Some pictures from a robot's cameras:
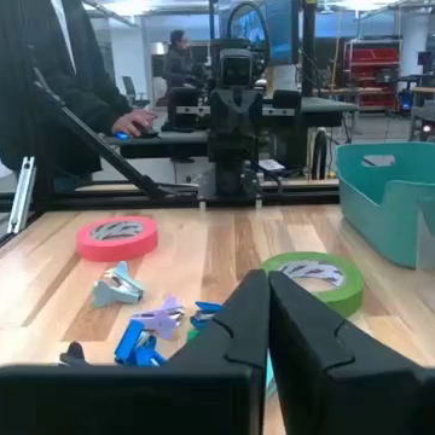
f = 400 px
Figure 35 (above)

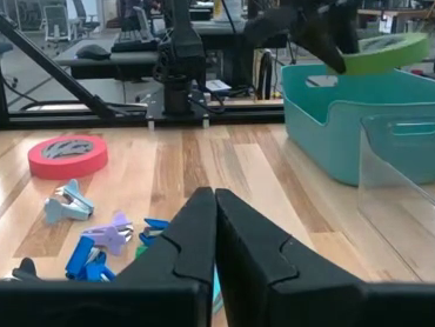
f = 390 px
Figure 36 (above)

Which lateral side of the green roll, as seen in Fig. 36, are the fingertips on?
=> left
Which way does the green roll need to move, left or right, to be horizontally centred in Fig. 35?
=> left
